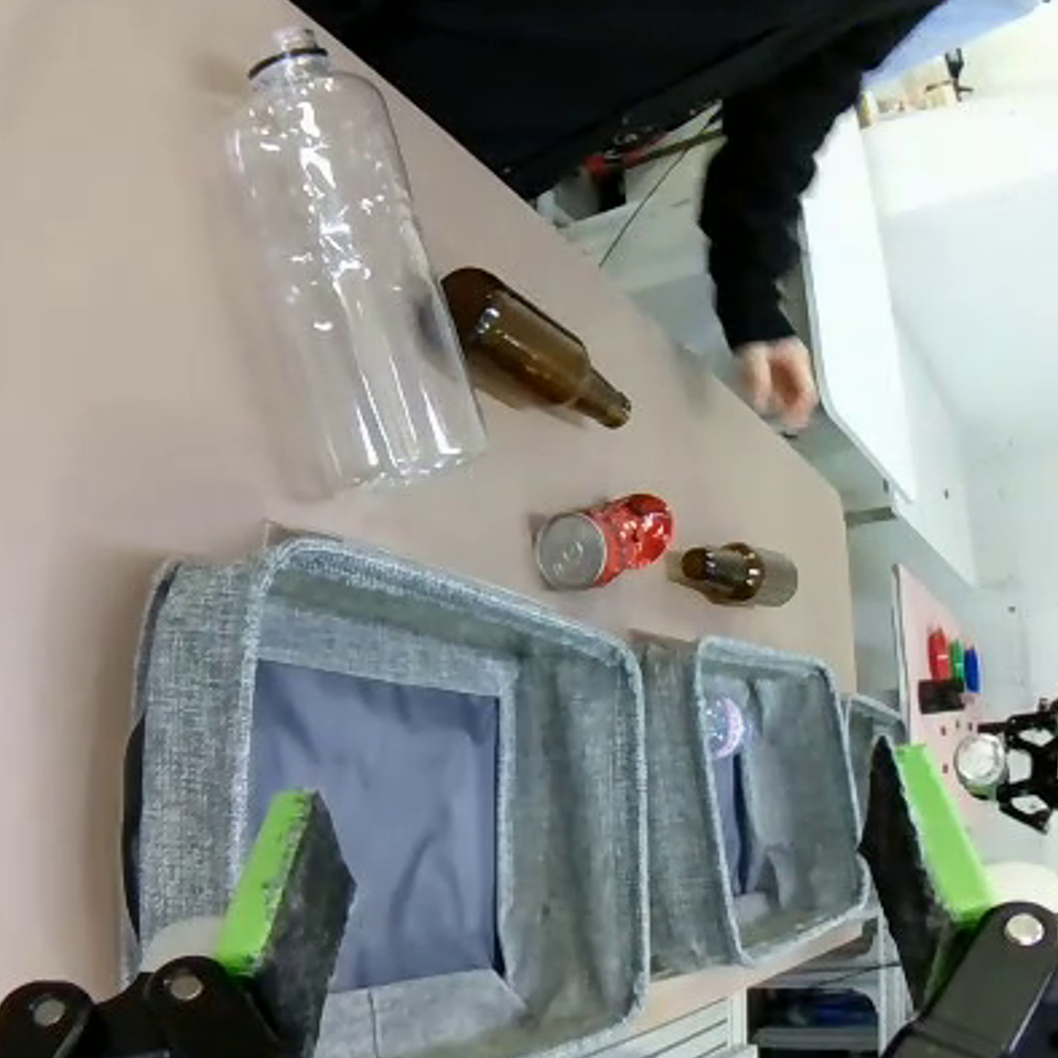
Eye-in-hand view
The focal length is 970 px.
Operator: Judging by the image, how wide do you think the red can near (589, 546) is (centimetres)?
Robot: approx. 4.5 cm
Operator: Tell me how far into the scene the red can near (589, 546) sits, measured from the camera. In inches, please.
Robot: approx. 24.1 in
